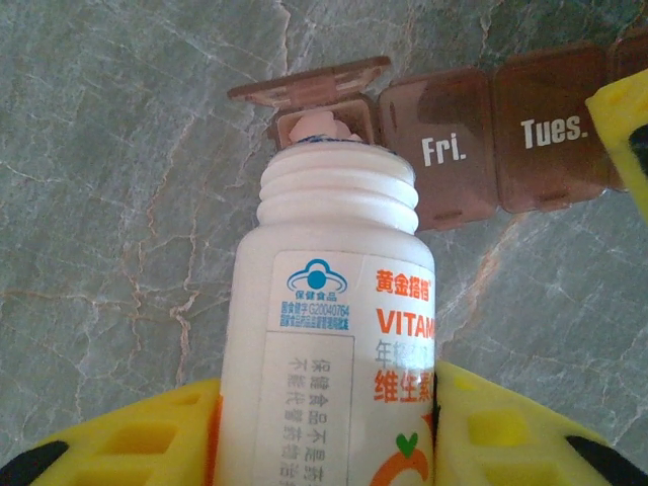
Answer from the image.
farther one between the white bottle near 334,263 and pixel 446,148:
Pixel 446,148.
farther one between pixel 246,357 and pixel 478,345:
Pixel 478,345.
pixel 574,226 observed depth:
13 cm.
